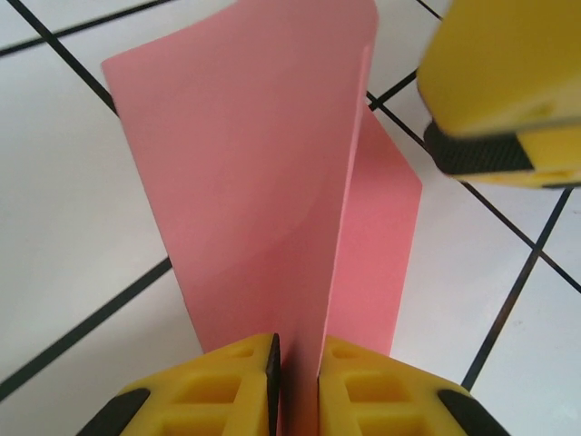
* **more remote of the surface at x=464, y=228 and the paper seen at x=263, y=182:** surface at x=464, y=228
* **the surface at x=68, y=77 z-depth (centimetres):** 13
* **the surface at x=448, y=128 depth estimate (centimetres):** 6
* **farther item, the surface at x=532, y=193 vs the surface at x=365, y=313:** surface at x=532, y=193
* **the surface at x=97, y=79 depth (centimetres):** 14
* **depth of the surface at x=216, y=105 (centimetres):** 15
